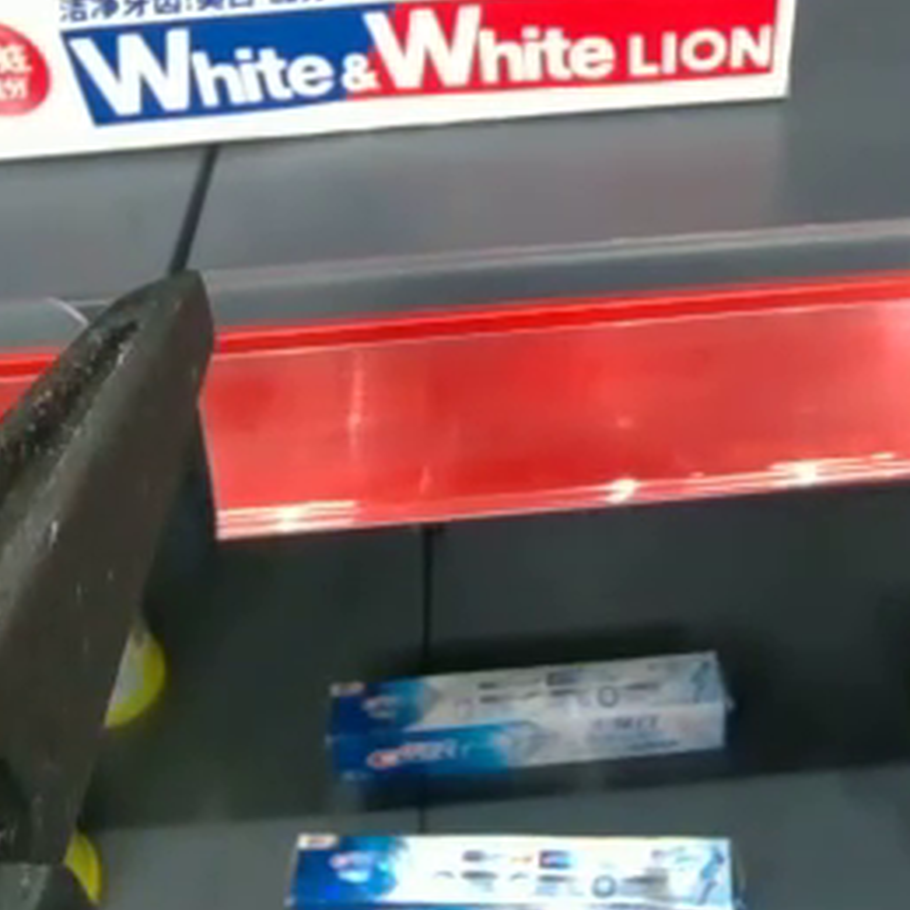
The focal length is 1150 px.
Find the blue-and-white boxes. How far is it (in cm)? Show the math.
Pixel: (519, 726)
Opposite edges: (329, 736), (726, 700)
Size in pixels = √((726 − 329)² + (736 − 700)²) = 399 px
Physical size ≈ 20.5 cm
Depth = focal length × physical size / size in pixels = 1150 × 20.5 / 399 = 59.1 cm
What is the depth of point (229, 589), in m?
0.690
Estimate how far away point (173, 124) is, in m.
0.252
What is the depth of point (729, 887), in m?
0.522
